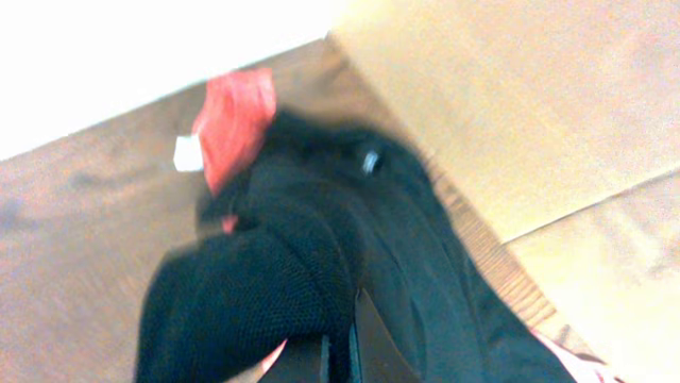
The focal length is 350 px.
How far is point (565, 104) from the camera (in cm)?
30.5
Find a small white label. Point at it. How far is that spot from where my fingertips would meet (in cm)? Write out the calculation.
Where the fingertips would meet: at (336, 316), depth ~ 9.5 cm
Small white label: at (187, 159), depth ~ 41.5 cm
Forward = object depth - fingertip depth = 41.5 - 9.5 = 32.0 cm
Right of the fingertips ~ -18.0 cm
Down from the fingertips ~ -7.2 cm
Distance = sqrt(forward**2 + right**2 + down**2) = sqrt(32.0**2 + (-18.0)**2 + (-7.2)**2) = 37.4 cm
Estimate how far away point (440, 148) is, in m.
0.47
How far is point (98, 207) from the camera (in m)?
0.37
